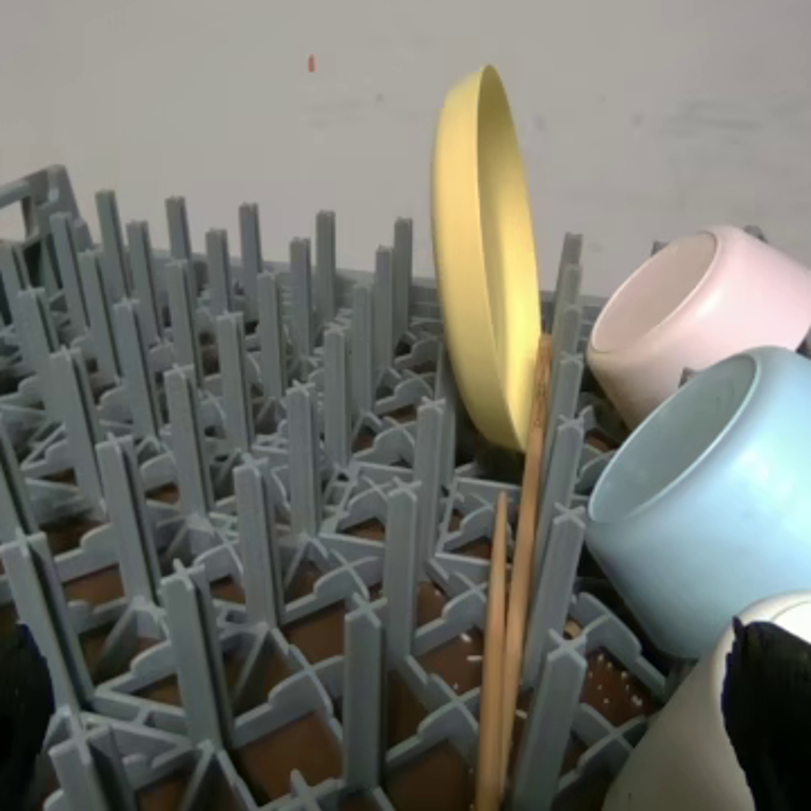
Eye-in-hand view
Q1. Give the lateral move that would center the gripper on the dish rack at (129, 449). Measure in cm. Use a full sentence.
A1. Lining my fingers up with the dish rack at (129, 449) takes a sideways move of 9cm to the left.

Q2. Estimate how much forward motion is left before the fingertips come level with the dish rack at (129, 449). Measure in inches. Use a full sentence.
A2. The remaining forward travel before the fingers are even with the dish rack at (129, 449) is 6in.

